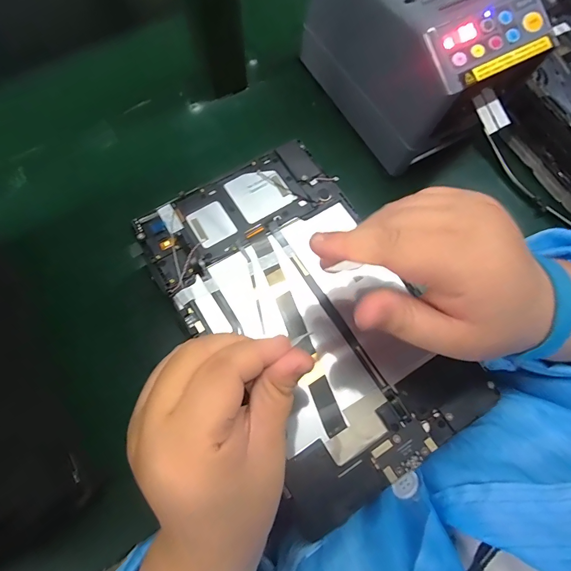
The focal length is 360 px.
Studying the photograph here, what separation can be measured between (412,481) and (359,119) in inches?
12.64

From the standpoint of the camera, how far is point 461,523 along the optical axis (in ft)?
0.631

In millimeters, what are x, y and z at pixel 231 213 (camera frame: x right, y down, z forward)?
(-40, -53, 269)

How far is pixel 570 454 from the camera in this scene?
19.4 centimetres

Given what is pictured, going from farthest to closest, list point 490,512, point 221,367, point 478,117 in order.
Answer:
point 478,117 > point 490,512 > point 221,367

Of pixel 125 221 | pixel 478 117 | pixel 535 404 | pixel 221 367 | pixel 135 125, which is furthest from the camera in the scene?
pixel 135 125

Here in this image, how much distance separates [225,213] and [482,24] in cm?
23.0

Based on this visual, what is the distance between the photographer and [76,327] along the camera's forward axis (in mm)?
287

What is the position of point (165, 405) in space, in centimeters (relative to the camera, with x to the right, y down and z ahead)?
(-4.8, 4.8, 14.6)

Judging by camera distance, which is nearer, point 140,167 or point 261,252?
point 261,252

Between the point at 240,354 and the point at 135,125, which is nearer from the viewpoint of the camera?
the point at 240,354

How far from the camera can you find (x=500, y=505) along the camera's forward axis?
0.183 metres

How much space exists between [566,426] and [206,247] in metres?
0.248

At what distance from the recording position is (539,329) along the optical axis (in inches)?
6.87

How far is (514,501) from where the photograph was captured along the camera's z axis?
0.593 ft

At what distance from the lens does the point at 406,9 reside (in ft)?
0.867

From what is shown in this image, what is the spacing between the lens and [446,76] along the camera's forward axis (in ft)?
0.849

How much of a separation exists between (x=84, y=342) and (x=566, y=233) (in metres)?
0.373

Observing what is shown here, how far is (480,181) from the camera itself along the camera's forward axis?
0.380 m

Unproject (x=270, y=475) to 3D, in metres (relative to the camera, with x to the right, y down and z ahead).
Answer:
(-0.007, 0.084, 0.159)

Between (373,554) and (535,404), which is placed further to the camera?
(535,404)

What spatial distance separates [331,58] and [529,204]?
0.247 meters

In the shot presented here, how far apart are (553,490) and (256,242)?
0.711 feet
